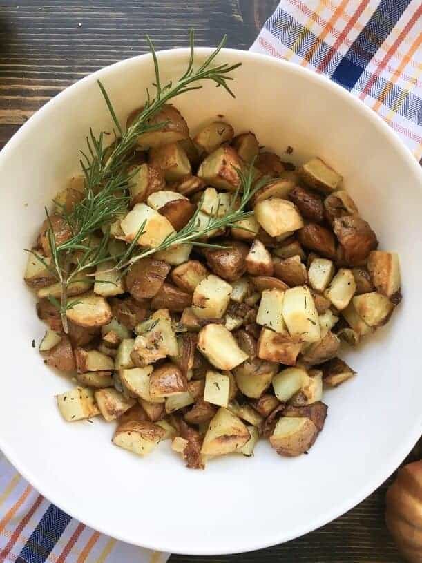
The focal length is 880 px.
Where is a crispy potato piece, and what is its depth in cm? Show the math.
Location: (164, 132)
Edges: (128, 126), (186, 122)
Span in the image = sqrt((186 - 128)**2 + (126 - 122)**2) = 58 px
Real span ~ 3.5 cm
Distance = focal length * real span / span in the image = 880 * 3.5 / 58 = 53.1 cm
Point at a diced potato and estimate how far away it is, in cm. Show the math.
Location: (301, 314)
Edges: (293, 287), (309, 341)
Span in the image = sqrt((309 - 293)**2 + (341 - 287)**2) = 56 px
Real span ~ 3.4 cm
Distance = focal length * real span / span in the image = 880 * 3.4 / 56 = 53.4 cm
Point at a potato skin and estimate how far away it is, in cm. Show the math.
Location: (146, 278)
Edges: (130, 294), (163, 260)
Span in the image = sqrt((163 - 130)**2 + (294 - 260)**2) = 47 px
Real span ~ 2.8 cm
Distance = focal length * real span / span in the image = 880 * 2.8 / 47 = 52.4 cm
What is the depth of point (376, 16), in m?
0.595
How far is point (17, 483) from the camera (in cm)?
61.4
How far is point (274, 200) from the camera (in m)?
0.537
